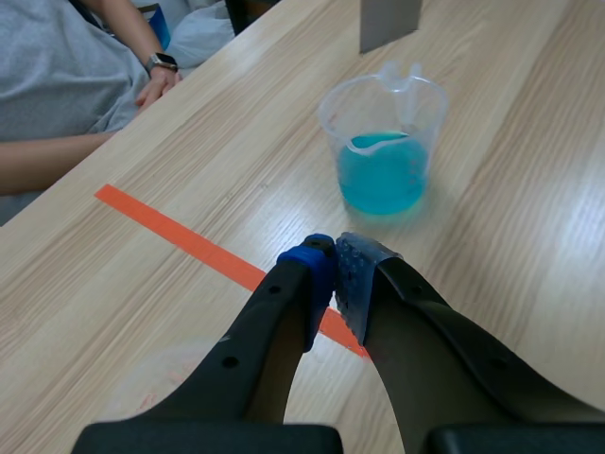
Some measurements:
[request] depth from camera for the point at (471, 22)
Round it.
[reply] 0.48m
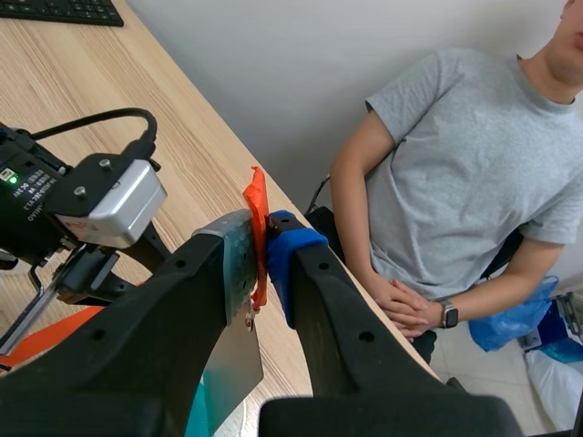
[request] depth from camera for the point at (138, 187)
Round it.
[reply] 0.17m
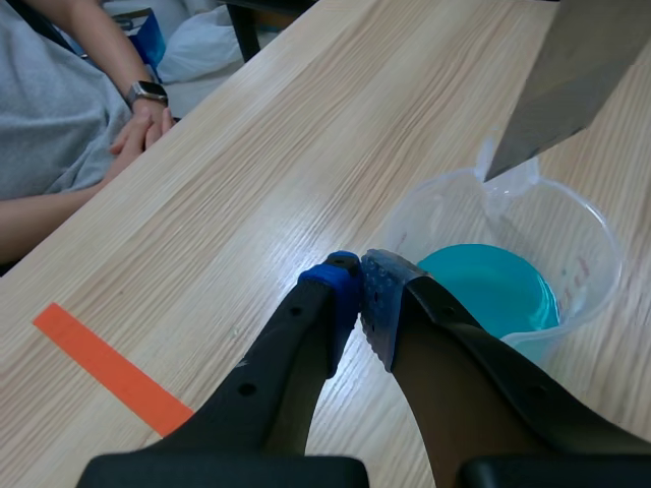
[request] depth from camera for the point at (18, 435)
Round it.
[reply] 0.24m
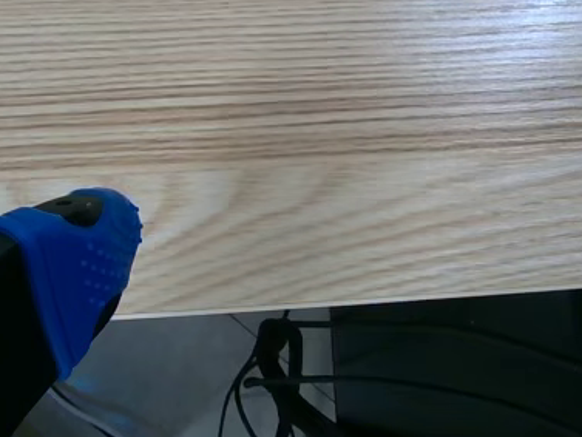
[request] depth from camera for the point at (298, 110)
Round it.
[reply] 0.15m
